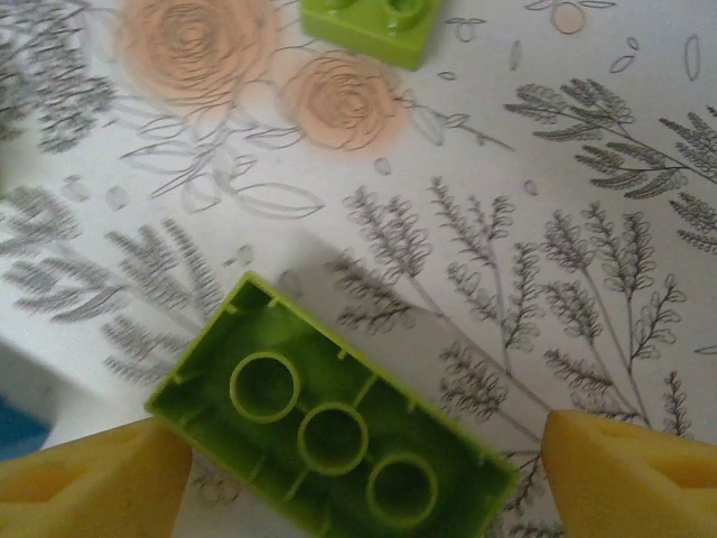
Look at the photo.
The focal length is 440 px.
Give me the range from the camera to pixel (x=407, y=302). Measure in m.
0.106
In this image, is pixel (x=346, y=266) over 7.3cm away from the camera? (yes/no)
Yes
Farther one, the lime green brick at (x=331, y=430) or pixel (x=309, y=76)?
pixel (x=309, y=76)
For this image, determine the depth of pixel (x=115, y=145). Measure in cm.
10.8
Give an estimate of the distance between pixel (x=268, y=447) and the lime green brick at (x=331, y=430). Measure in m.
0.013
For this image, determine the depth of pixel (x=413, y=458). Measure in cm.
8.2
